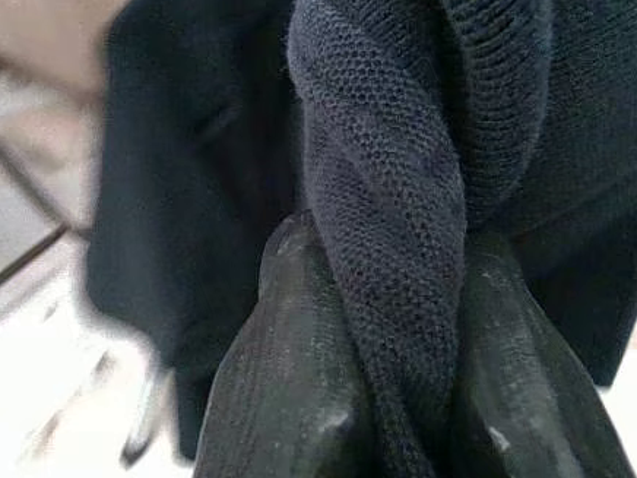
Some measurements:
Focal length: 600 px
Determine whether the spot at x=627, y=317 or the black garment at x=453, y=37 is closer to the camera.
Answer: The black garment at x=453, y=37.
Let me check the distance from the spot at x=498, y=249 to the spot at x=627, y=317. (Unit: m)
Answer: 0.067 meters.
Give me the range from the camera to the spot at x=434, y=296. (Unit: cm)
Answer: 5.9 centimeters.
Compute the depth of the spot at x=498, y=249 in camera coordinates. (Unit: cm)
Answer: 7.4 centimeters.
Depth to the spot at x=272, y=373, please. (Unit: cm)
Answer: 5.9 centimeters.
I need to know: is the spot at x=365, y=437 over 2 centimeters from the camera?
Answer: Yes.
